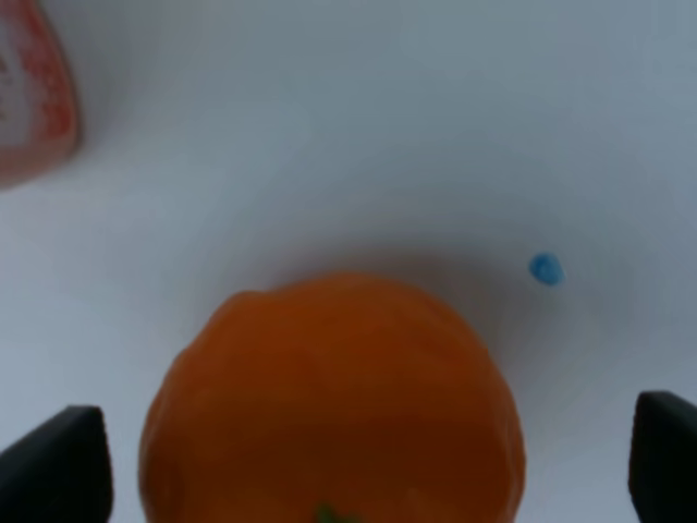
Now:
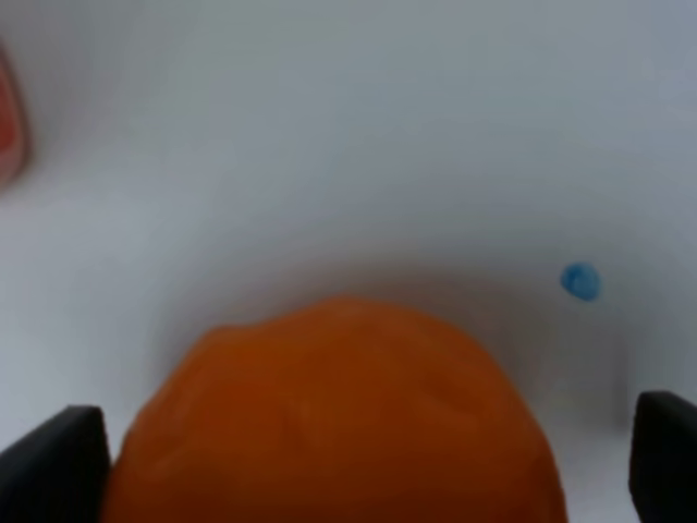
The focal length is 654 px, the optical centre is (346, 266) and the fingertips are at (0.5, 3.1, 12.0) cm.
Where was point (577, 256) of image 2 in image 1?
[544, 248]
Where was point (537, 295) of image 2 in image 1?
[509, 279]
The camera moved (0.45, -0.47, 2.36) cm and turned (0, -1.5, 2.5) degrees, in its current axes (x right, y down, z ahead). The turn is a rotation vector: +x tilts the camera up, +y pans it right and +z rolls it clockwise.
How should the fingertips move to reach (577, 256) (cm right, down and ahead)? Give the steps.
Same point in image 1: (544, 248)
Lens distortion: small
Corrected for the turn = (544, 248) rotated by (0, 1.5, -2.5) degrees = (562, 239)
Parallax in y = 239 - 256 = -17 px
Pixels from centre = 239 - 266 = -27 px
Depth = (focal length × move down - pixels from centre × move ahead) / parallax = (654 × (-0.47) - (-27) × 2.36) / (-17) = (-307.38 - (-63.72)) / (-17) = -243.66 / (-17) = 14.3 cm
Right of the camera = (x - centre x) × depth / focal length = (577 - 346) × 14.3 / 654 = 5.1 cm
Down from the camera = (y - centre y) × depth / focal length = (256 - 266) × 14.3 / 654 = -0.2 cm
Offset = (right, down, depth) - fingertips = (5.1, -0.2, 14.3) - (0.5, 3.1, 12.0) = (4.6, -3.3, 2.3) cm
If I closed now, would that point be between the fingertips? no
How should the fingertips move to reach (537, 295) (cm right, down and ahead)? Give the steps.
Same point in image 1: (509, 279)
Lens distortion: small
Corrected for the turn = (509, 279) rotated by (0, 1.5, -2.5) degrees = (528, 272)
Parallax in y = 272 - 295 = -23 px
Pixels from centre = 272 - 266 = 6 px
Depth = (focal length × move down - pixels from centre × move ahead) / parallax = (654 × (-0.47) - 6 × 2.36) / (-23) = (-307.38 - 14.16) / (-23) = -321.54 / (-23) = 14.0 cm
Right of the camera = (x - centre x) × depth / focal length = (537 - 346) × 14.0 / 654 = 4.1 cm
Down from the camera = (y - centre y) × depth / focal length = (295 - 266) × 14.0 / 654 = 0.6 cm
Offset = (right, down, depth) - fingertips = (4.1, 0.6, 14.0) - (0.5, 3.1, 12.0) = (3.6, -2.5, 2.0) cm
If I closed now, would that point be between the fingertips? no
